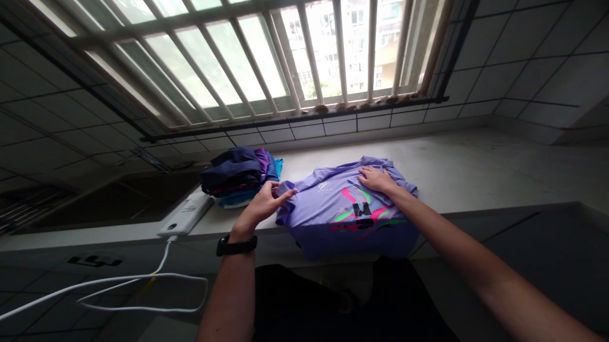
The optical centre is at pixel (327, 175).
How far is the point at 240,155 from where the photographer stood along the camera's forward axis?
46.0 cm

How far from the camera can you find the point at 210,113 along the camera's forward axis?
0.660 m

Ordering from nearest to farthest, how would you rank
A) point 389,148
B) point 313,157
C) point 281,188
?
point 281,188, point 389,148, point 313,157

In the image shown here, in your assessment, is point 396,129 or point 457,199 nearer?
point 457,199

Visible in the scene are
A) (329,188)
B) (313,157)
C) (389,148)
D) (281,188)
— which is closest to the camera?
(281,188)

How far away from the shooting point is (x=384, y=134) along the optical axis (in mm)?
722

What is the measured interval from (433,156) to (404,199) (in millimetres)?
332

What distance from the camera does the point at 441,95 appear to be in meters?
0.583

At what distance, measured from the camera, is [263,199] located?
30.3 centimetres

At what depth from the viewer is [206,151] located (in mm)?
753

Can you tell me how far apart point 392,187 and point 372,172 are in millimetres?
94

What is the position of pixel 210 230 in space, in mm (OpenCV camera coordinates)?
(-296, 186, 379)

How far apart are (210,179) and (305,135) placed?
18.01 inches

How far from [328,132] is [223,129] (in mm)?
471

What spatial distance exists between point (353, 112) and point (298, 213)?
0.572m

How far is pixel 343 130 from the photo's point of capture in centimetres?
69.4

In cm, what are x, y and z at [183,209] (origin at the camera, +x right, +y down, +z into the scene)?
(-42.0, 13.3, 43.7)

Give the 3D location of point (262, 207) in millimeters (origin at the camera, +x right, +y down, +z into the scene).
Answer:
(-125, 82, 289)

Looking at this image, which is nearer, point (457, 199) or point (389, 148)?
point (457, 199)

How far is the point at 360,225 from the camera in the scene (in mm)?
361

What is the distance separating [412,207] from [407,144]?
0.446 m

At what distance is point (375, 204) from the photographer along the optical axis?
0.381m

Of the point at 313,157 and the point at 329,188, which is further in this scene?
the point at 313,157
